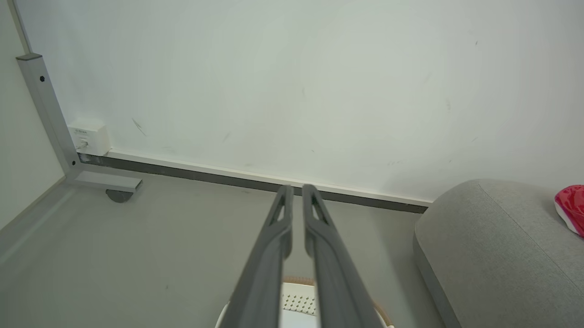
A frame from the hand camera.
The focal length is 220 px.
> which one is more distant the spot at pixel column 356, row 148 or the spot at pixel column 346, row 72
the spot at pixel column 356, row 148
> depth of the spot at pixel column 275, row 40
about 54.9 centimeters
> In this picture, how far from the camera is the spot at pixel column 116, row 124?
about 67.4 centimeters
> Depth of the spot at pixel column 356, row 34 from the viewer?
about 54.3 centimeters
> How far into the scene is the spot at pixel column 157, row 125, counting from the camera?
about 68.0 centimeters
